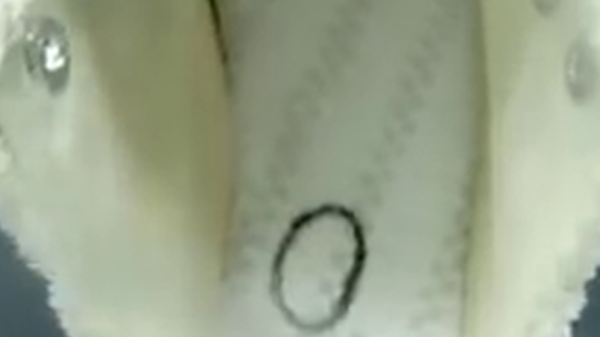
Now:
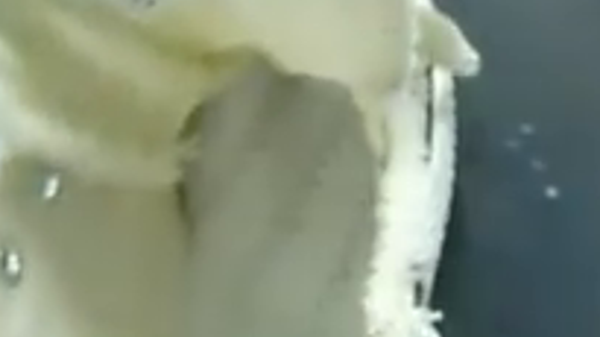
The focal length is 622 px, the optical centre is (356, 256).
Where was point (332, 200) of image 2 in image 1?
[395, 22]
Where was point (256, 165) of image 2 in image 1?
out of view
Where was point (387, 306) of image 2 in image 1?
out of view
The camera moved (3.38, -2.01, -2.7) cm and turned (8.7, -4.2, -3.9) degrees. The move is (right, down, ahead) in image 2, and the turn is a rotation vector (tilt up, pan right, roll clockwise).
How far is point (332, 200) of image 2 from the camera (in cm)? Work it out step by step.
In image 1: (395, 22)
Lens distortion: too large to triangulate
Estimated depth ≈ 19.5 cm
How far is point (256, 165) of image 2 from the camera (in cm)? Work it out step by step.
In image 1: out of view, so can't triangulate
Estimated depth ≈ 19.8 cm
